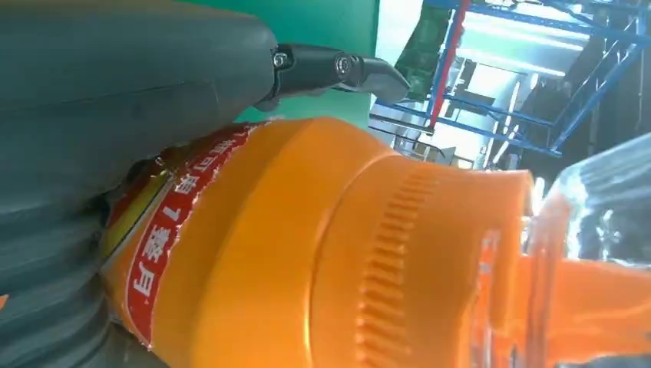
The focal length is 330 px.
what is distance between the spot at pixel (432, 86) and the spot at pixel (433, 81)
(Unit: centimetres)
3.2 cm.
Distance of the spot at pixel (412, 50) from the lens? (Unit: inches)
79.6 in.
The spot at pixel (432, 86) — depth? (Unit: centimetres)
222.8 cm.
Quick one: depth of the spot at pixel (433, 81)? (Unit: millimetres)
2209 mm.
